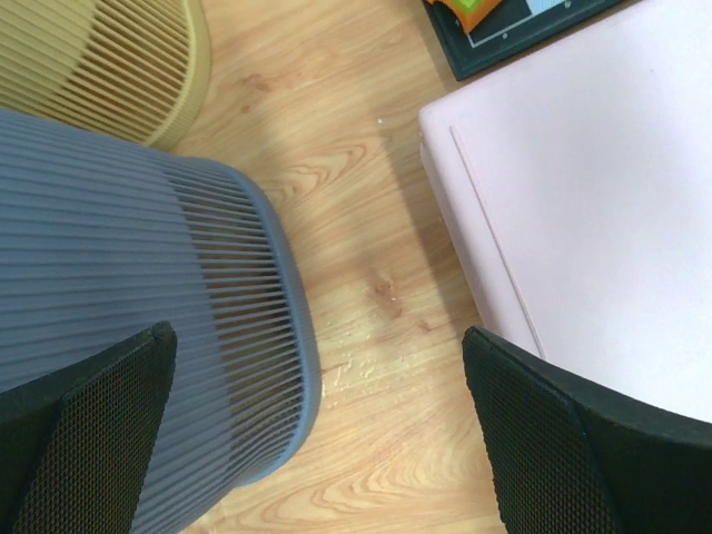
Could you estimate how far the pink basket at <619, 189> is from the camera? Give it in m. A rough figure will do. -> 0.21m
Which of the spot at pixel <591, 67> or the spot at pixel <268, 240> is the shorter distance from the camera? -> The spot at pixel <591, 67>
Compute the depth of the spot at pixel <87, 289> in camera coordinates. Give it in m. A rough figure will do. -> 0.17m
